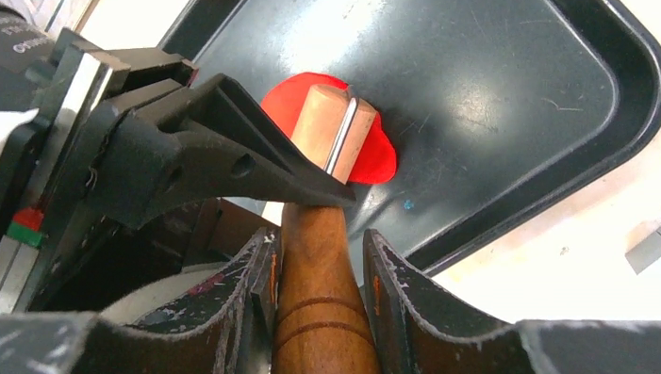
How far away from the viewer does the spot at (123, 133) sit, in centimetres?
8.1 centimetres.

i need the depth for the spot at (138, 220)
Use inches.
3.4 inches.

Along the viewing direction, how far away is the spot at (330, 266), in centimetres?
12.9 centimetres.

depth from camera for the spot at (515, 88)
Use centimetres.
21.6 centimetres.

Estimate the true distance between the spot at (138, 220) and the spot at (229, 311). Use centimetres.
2.9 centimetres.

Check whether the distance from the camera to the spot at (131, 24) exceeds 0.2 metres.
Yes.

